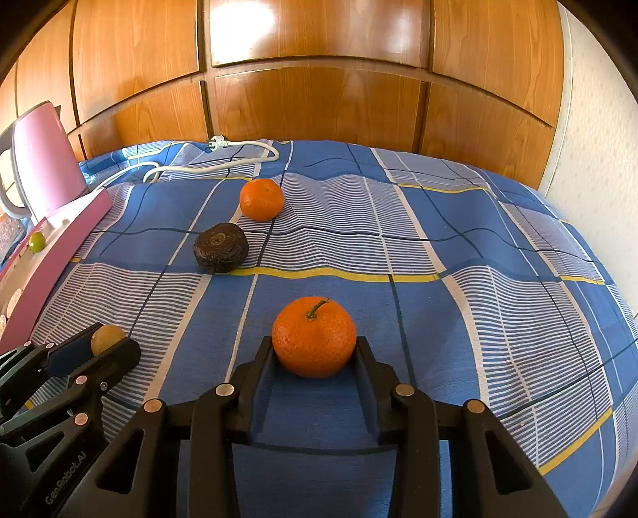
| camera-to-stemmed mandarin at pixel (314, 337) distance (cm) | 9.6 |
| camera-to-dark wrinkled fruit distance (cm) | 15.3 |
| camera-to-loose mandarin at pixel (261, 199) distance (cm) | 19.3 |
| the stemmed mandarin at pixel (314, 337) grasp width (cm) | 3.7 |
